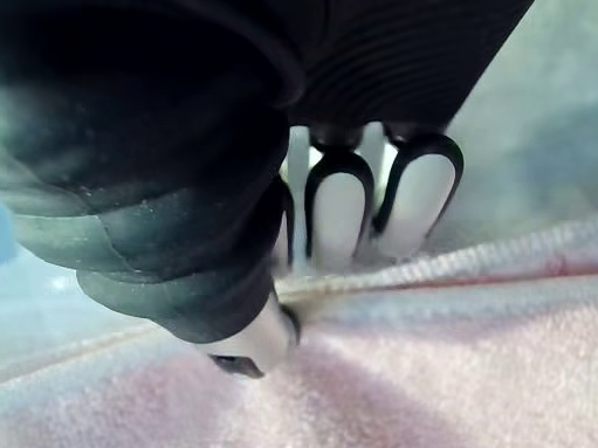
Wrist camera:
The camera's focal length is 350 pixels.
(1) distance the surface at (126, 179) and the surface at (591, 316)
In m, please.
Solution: 0.135
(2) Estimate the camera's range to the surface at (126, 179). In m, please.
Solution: 0.049
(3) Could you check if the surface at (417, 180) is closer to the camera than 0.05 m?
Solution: No.
